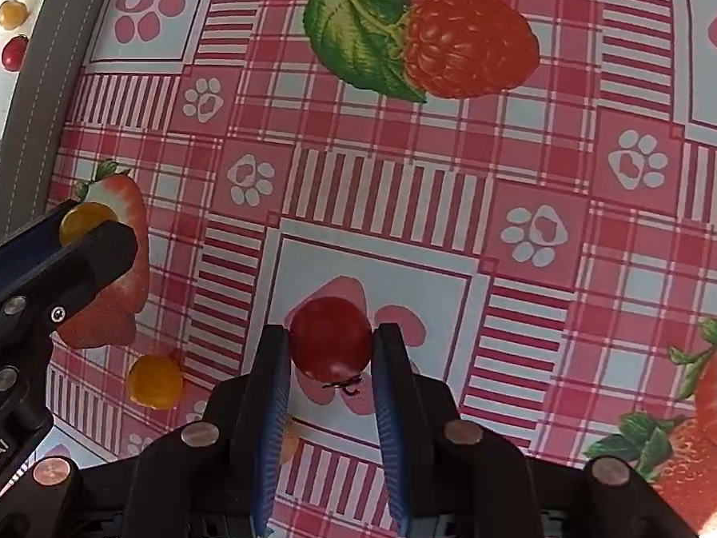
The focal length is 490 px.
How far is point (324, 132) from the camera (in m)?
0.163
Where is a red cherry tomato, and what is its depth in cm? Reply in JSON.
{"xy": [328, 340], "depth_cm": 11.3}
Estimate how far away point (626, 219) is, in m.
0.125
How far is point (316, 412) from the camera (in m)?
0.155
